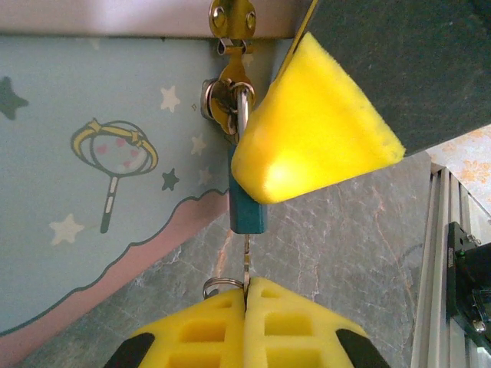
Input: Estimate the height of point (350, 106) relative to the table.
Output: 144 mm
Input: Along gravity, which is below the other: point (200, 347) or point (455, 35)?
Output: point (200, 347)
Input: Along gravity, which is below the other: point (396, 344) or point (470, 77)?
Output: point (396, 344)
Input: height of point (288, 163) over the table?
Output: 126 mm
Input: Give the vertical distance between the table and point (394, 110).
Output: 149 mm
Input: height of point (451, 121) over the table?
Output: 154 mm
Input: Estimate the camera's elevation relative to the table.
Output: 165 mm
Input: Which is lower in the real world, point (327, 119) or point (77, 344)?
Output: point (77, 344)
